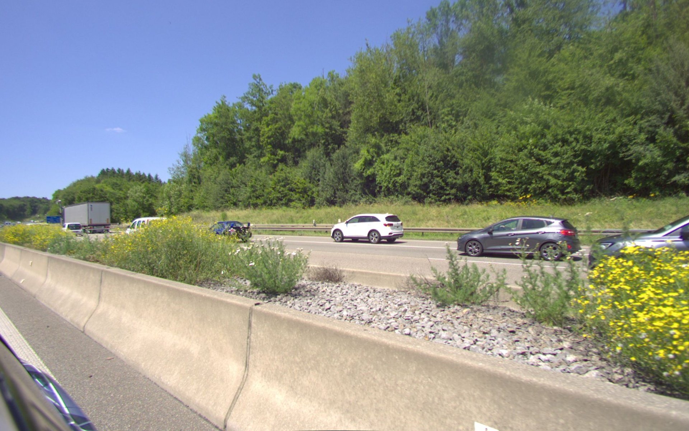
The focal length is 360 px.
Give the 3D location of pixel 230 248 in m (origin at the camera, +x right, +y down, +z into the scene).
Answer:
(-1.59, 0.49, 5.27)

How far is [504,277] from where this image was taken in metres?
8.63

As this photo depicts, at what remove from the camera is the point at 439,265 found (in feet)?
35.9

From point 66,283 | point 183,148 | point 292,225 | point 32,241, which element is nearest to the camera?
point 66,283

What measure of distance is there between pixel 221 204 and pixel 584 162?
142 ft

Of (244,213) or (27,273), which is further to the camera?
(244,213)

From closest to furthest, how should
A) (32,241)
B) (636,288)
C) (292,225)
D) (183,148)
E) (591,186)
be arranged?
(636,288) < (32,241) < (591,186) < (292,225) < (183,148)

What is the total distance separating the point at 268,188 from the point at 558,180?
31.9m

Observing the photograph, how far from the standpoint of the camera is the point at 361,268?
10.6 metres

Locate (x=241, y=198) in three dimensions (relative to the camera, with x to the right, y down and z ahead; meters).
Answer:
(-12.83, -2.02, 47.18)

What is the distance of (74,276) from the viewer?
5.75 metres

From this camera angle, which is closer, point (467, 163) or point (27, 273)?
point (27, 273)

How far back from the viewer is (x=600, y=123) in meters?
23.1

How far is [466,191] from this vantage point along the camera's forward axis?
96.3 feet

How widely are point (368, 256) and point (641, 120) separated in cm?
2082

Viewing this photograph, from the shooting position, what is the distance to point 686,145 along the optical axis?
20.7 meters

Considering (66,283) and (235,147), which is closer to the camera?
(66,283)

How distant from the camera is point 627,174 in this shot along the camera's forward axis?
1032 inches

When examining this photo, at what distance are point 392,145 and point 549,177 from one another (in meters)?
16.6

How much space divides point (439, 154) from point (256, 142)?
34.1 metres

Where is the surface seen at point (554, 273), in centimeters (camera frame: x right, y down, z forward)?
(543, 146, 903)

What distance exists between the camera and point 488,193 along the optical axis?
27.7 metres

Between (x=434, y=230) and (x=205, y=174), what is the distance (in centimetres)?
5341
